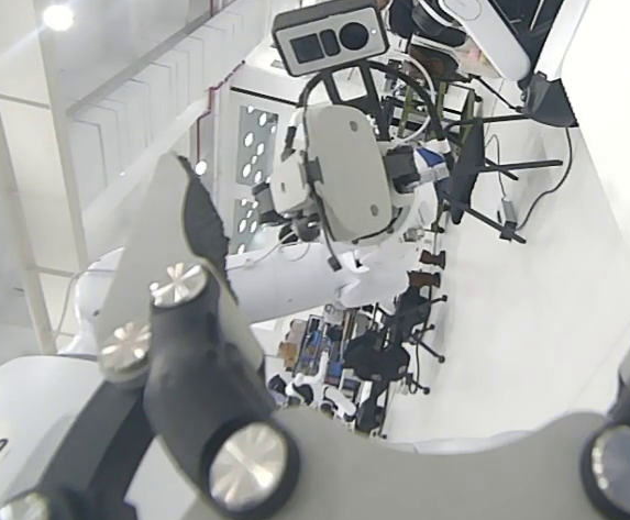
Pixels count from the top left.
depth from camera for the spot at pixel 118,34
About 5.06 metres.
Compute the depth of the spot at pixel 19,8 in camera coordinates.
About 3.83 metres.
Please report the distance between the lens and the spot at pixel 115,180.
About 5.59 metres.
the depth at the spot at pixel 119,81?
About 5.33 metres.
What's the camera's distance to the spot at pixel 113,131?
About 5.19 metres.
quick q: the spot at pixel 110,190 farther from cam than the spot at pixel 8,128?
Yep.
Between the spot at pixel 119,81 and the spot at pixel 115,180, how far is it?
About 0.99 metres.
